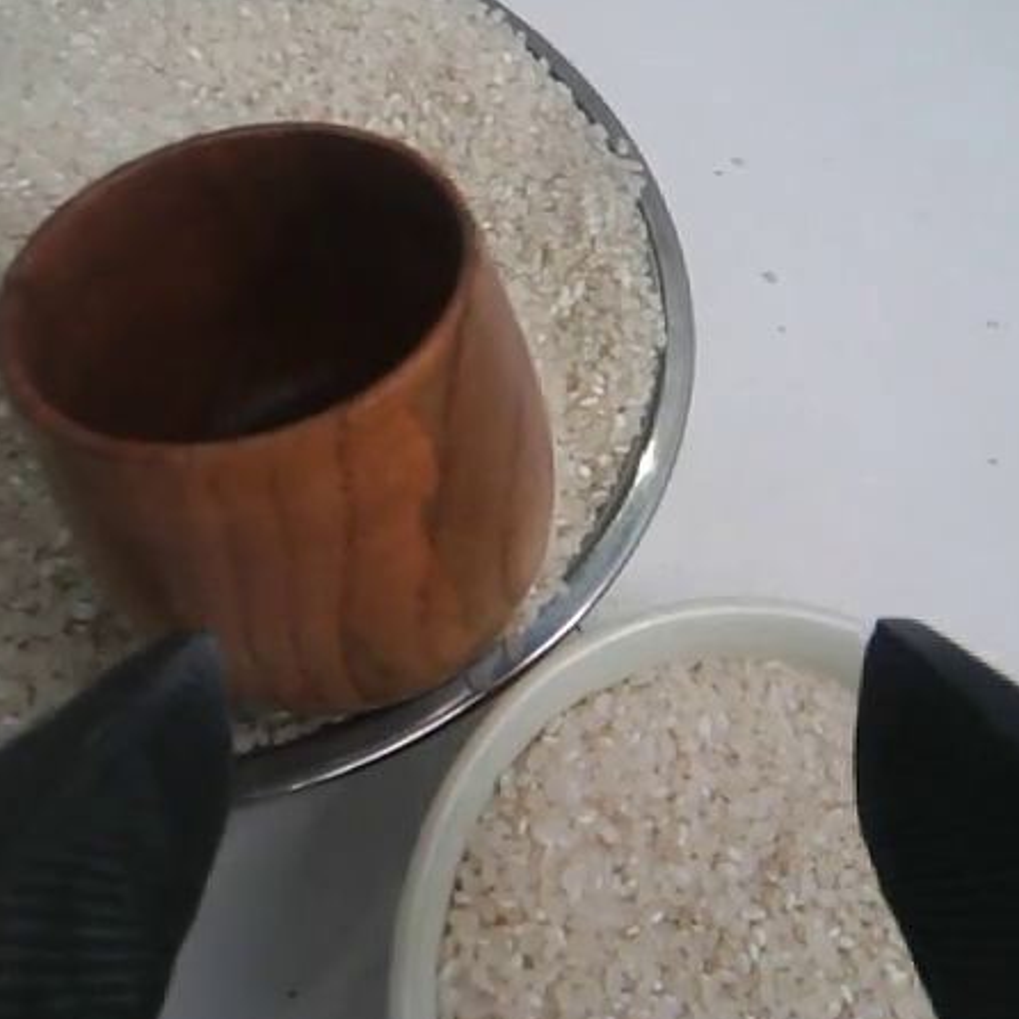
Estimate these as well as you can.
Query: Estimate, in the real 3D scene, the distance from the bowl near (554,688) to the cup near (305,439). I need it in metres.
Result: 0.076
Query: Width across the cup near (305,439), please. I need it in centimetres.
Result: 6.6
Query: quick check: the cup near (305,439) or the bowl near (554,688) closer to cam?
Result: cup
